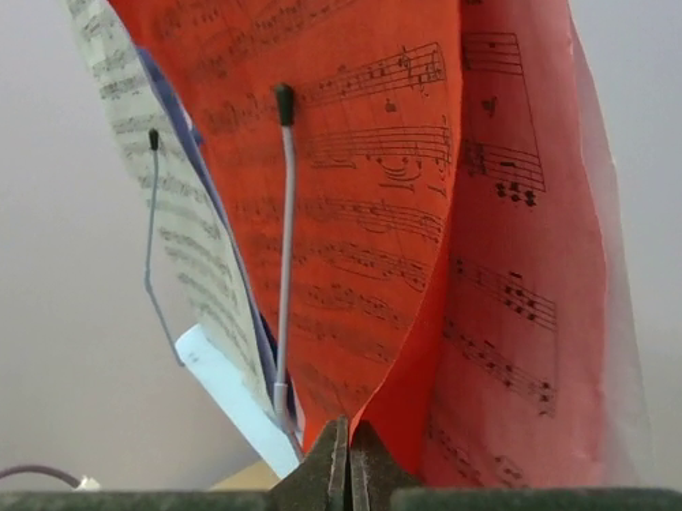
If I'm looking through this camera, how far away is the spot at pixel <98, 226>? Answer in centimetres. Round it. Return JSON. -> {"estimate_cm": 84}
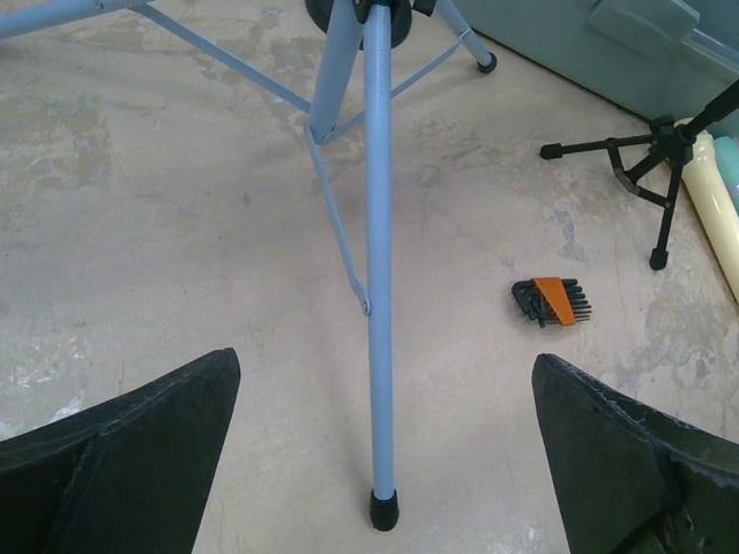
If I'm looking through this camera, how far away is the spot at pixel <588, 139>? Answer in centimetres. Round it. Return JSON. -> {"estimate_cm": 53}
